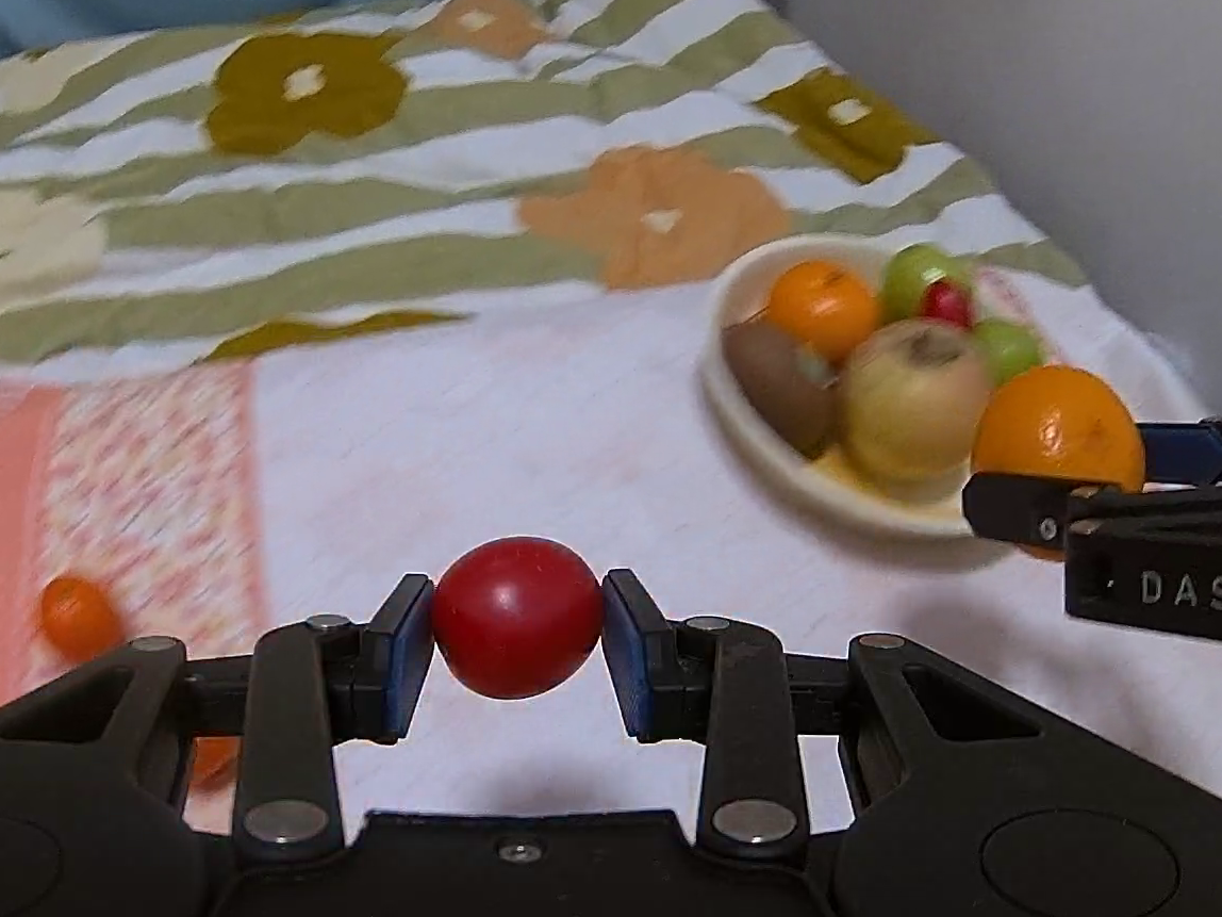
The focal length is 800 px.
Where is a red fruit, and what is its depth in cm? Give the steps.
Position in the image: (519, 607)
Edge pixels: (444, 657), (592, 574)
Apparent size = √((592 - 444)² + (657 - 574)²) = 170 px
Real size ≈ 3.0 cm
Depth = focal length × real size / apparent size = 800 × 3.0 / 170 = 14.1 cm
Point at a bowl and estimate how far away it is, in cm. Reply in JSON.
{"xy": [827, 488], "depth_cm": 30.3}
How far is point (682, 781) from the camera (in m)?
0.258
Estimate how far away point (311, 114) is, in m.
0.863
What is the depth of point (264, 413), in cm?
36.8
